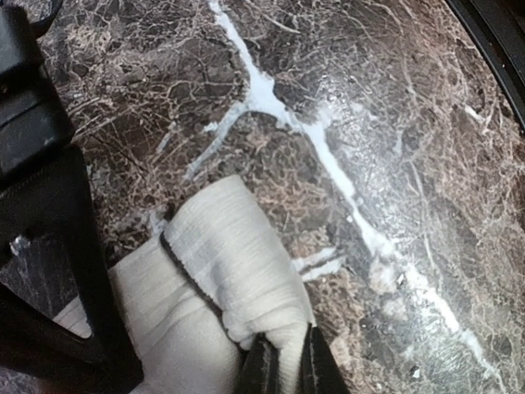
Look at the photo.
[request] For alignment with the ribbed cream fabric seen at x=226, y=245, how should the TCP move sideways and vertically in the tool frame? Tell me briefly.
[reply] Roughly 2.0 centimetres left and 2.8 centimetres up.
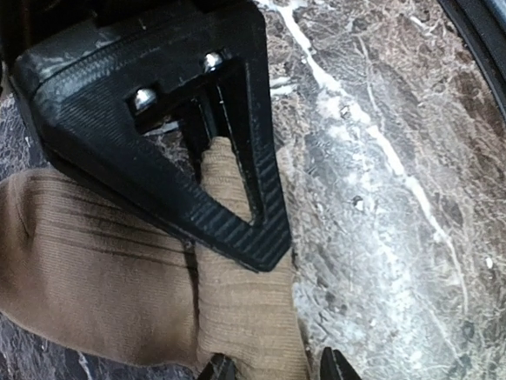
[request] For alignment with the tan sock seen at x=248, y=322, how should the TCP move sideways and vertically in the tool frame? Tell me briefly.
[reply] Roughly 1.0 centimetres left and 1.5 centimetres up.
